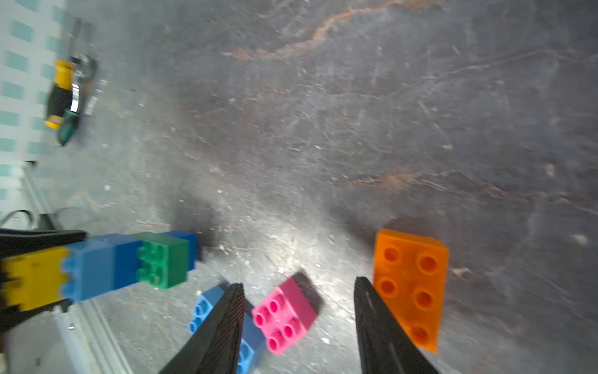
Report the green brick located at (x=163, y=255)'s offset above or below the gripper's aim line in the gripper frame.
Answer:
Down: 31 mm
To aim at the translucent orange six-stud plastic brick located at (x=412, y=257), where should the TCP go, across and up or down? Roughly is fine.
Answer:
Right: 58 mm, then up: 9 mm
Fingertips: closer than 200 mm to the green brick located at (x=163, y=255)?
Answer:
Yes
